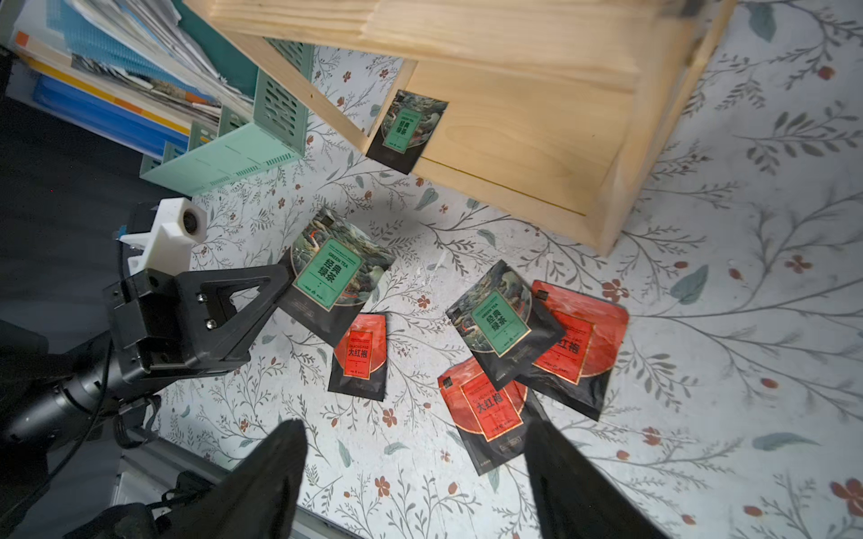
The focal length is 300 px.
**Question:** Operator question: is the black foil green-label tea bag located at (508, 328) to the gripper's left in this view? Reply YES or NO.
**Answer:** NO

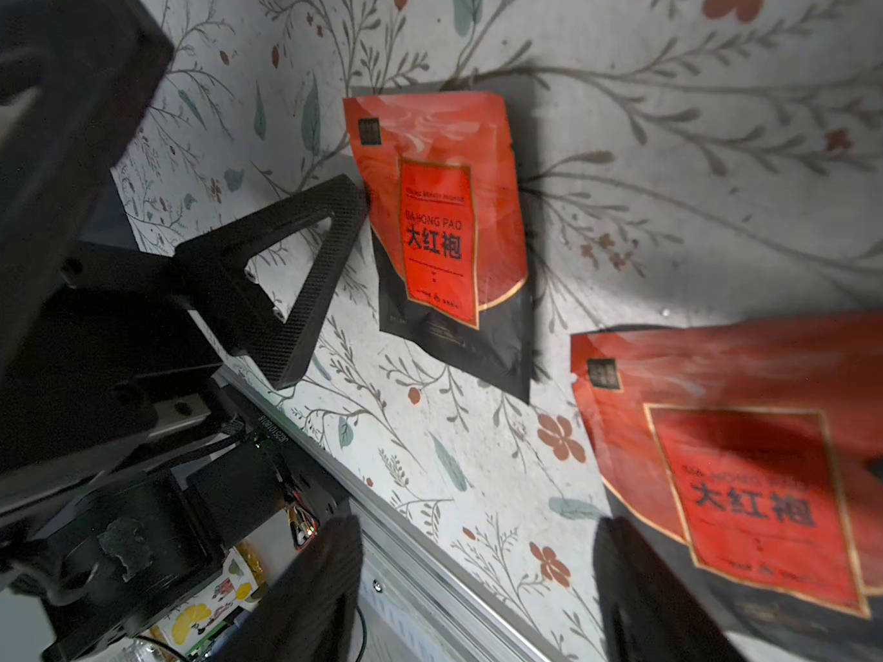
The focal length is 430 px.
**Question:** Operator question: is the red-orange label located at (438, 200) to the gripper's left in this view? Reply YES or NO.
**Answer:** YES

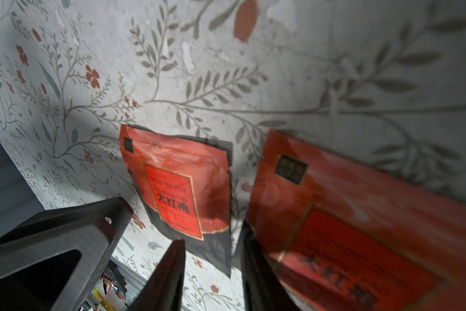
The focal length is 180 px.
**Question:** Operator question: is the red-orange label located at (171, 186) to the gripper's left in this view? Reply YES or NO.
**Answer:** YES

